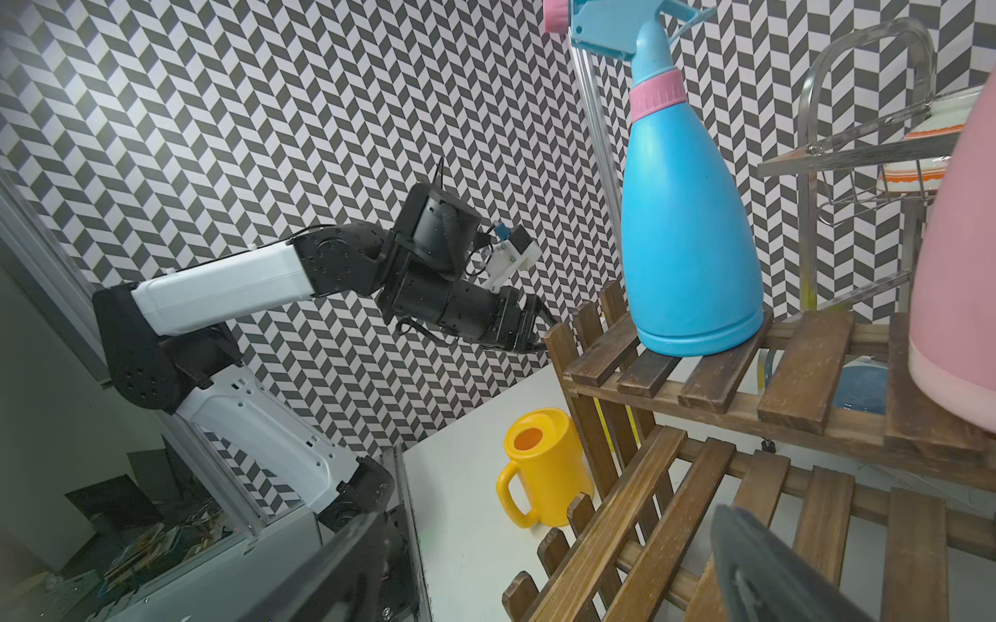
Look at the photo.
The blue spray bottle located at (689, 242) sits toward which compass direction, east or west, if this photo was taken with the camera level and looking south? west
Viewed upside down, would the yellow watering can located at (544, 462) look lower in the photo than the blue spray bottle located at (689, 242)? no
